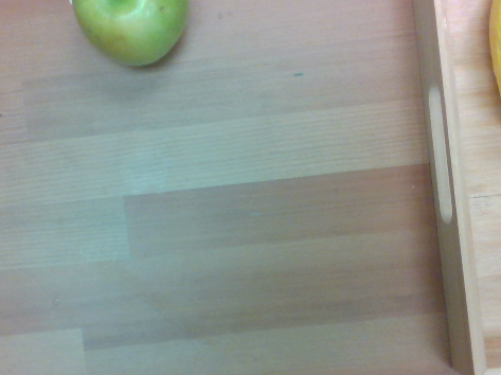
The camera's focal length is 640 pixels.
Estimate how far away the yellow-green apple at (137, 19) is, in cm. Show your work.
Real size ≈ 7.1 cm
Edges: (77, 19), (186, 19)
Apparent size = 186 − 77 = 109 px
Distance from the camera = focal length × real size ÷ apparent size = 640 × 7.1 ÷ 109 = 41.7 cm
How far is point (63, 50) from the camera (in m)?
0.456
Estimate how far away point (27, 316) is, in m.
0.449
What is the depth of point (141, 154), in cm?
45.1
